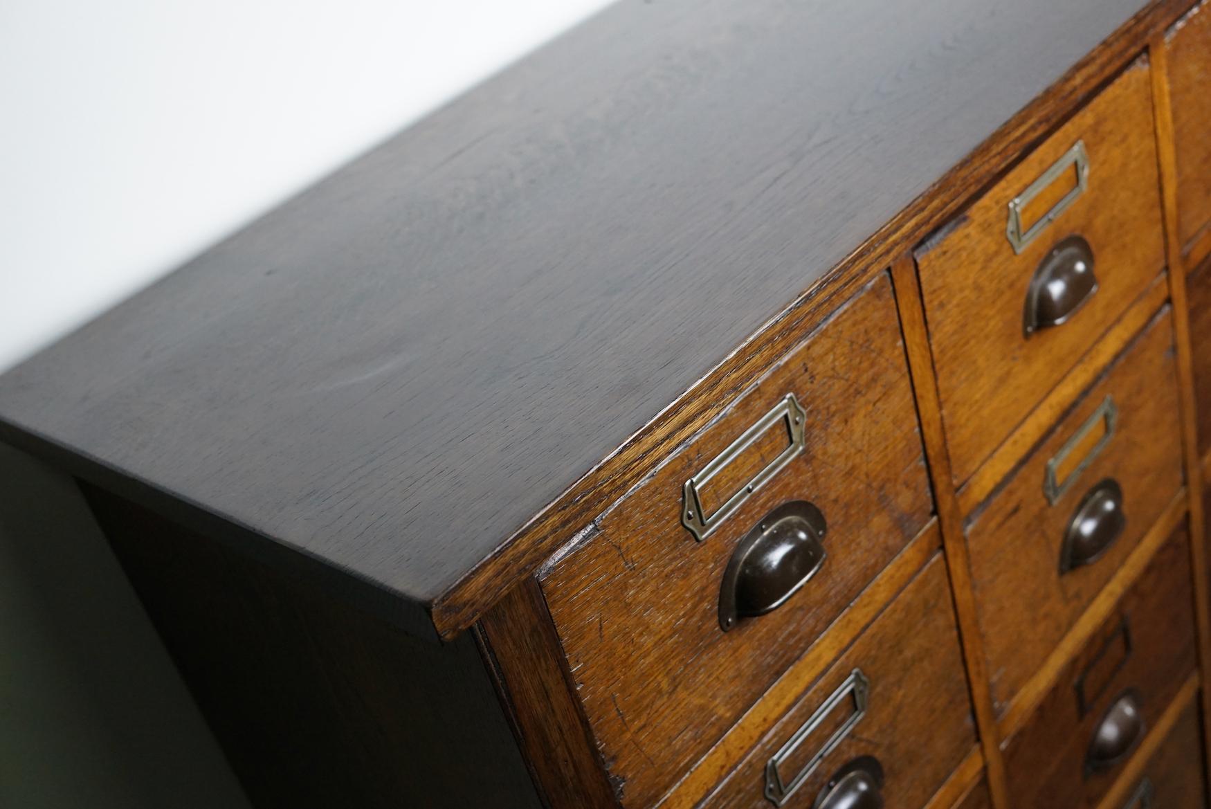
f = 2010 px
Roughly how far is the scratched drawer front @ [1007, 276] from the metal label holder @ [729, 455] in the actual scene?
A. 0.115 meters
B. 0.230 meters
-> B.
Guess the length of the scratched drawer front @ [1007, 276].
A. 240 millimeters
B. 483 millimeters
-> A.
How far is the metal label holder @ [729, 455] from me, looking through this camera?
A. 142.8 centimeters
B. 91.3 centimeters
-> B.
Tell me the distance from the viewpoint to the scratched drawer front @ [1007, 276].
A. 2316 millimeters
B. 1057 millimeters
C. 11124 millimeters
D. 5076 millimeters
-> B.
